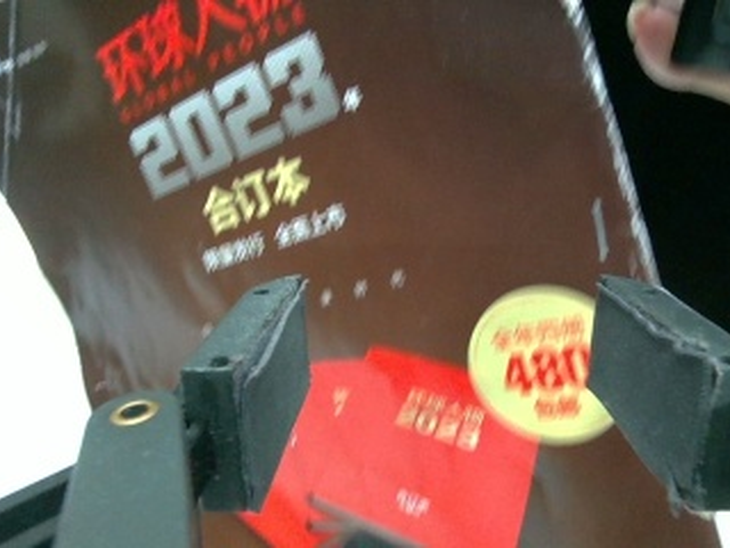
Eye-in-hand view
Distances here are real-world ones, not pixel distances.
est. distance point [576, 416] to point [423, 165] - 8cm
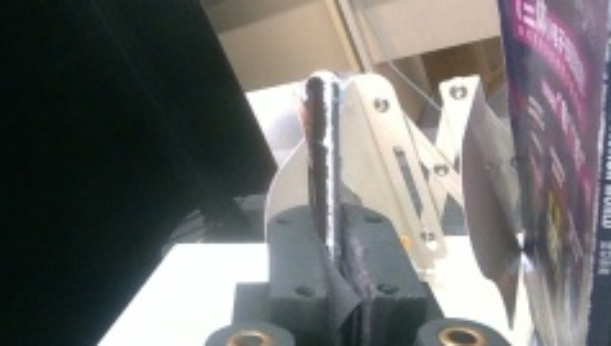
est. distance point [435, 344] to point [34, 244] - 142cm
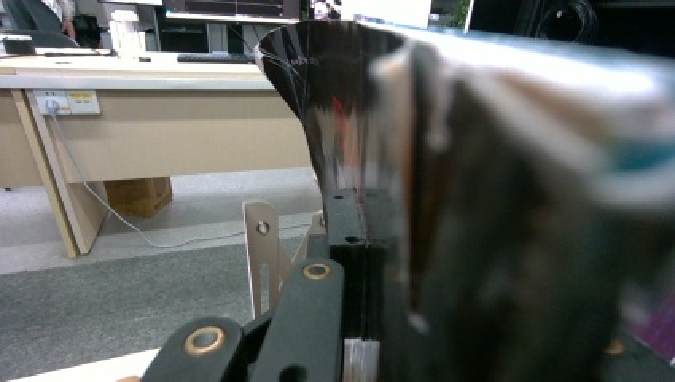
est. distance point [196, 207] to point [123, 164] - 54cm
